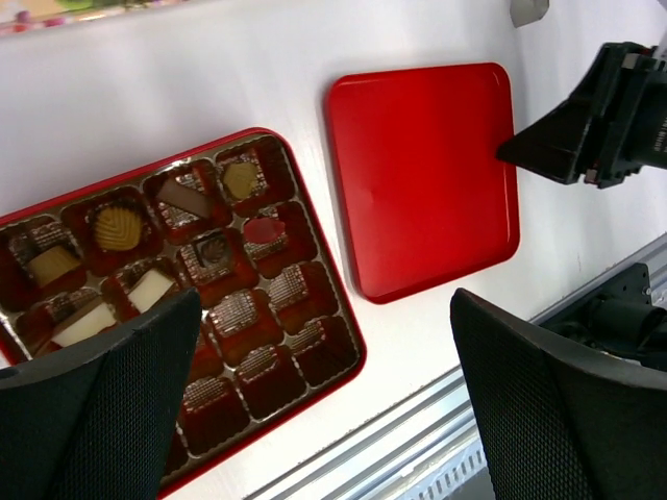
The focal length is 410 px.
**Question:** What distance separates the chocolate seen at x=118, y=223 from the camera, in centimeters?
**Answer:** About 24.6 centimeters.

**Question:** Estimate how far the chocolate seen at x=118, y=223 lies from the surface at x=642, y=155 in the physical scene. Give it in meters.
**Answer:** I'd say 0.360 meters.

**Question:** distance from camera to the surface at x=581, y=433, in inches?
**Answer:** Roughly 2.9 inches.

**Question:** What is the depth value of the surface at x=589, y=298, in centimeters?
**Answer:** The camera is 47.1 centimeters from the surface at x=589, y=298.

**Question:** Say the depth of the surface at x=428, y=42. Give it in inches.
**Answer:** Approximately 13.5 inches.

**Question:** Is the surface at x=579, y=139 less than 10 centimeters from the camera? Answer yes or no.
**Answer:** no

